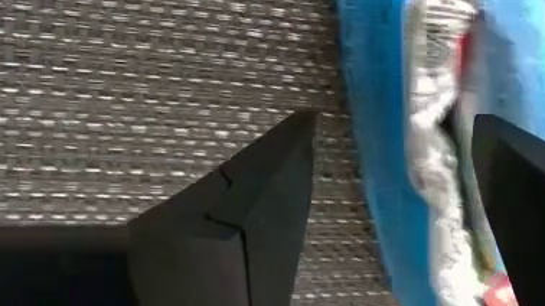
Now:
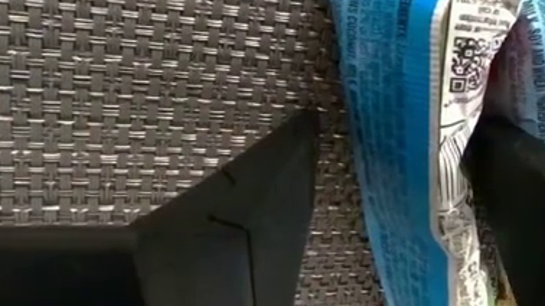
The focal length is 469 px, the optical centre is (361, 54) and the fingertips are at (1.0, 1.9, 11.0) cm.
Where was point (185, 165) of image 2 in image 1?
[200, 136]
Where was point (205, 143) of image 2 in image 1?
[216, 118]
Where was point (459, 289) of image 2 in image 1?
[439, 240]
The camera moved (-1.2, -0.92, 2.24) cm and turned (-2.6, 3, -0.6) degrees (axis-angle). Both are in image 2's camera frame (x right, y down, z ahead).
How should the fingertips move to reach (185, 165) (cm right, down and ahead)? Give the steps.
Match in image 1: (200, 136)
Lens distortion: small
With the camera's turn undone = (200, 136) rotated by (2.6, -3, 0.6) degrees = (172, 114)
Shift in y = 114 - 165 = -51 px
Pixels from centre = 114 - 54 = 60 px
Depth = (focal length * move down - pixels from centre * move ahead) / shift = (469 * (-0.92) - 60 * 2.24) / (-51) = (-431.48 - 134.4) / (-51) = -565.88 / (-51) = 11.1 cm
Right of the camera = (x - centre x) * depth / focal length = (185 - 361) * 11.1 / 469 = -4.2 cm
Down from the camera = (y - centre y) * depth / focal length = (165 - 54) * 11.1 / 469 = 2.6 cm
From the fingertips = (right, down, depth) - fingertips = (-4.2, 2.6, 11.1) - (1.0, 1.9, 11.0) = (-5.2, 0.7, 0.1) cm
Between the fingers? no
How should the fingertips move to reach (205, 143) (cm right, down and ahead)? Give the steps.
Match in image 1: (216, 118)
Lens distortion: small
With the camera's turn undone = (216, 118) rotated by (2.6, -3, 0.6) degrees = (189, 96)
Shift in y = 96 - 143 = -47 px
Pixels from centre = 96 - 54 = 42 px
Depth = (focal length * move down - pixels from centre * move ahead) / shift = (469 * (-0.92) - 42 * 2.24) / (-47) = (-431.48 - 94.08) / (-47) = -525.56 / (-47) = 11.2 cm
Right of the camera = (x - centre x) * depth / focal length = (205 - 361) * 11.2 / 469 = -3.7 cm
Down from the camera = (y - centre y) * depth / focal length = (143 - 54) * 11.2 / 469 = 2.1 cm
From the fingertips = (right, down, depth) - fingertips = (-3.7, 2.1, 11.2) - (1.0, 1.9, 11.0) = (-4.7, 0.2, 0.2) cm
Between the fingers? maybe
